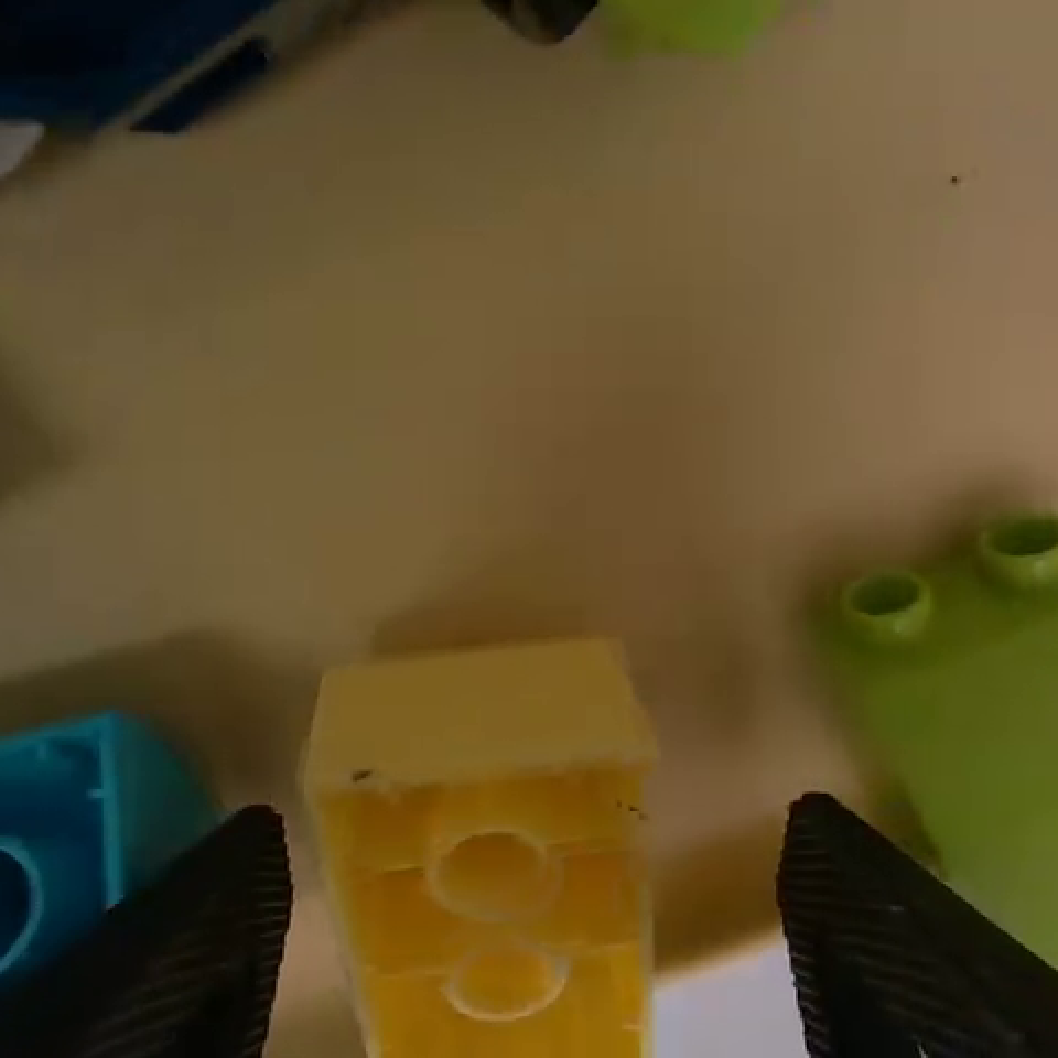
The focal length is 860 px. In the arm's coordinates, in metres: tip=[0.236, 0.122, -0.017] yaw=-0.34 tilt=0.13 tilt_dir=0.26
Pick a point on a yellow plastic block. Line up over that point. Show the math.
Yellow plastic block: pixel (497, 880)
Where the gripper would land: (539, 849)
Gap right in the image: about -0.005 m
Gap up in the image: about 0.001 m
Image right, in the arm's axes = (cos(yaw), sin(yaw)) = (cos(-0.34), sin(-0.34)) = (0.943, -0.333)
Image up, in the arm's axes = (-sin(yaw), cos(yaw)) = (0.333, 0.943)
Move = gap right * image right + gap up * image up = -0.005 * (0.943, -0.333) + 0.001 * (0.333, 0.943) = (-0.004, 0.003) m
Goal = tip + move = (0.236, 0.122) + (-0.004, 0.003) = (0.232, 0.125) m
Distance to move = sqrt((-0.004)^2 + 0.003^2) = 0.005 m
Lined up already (within 0.02 m)? 0.005 < 0.02, so yes
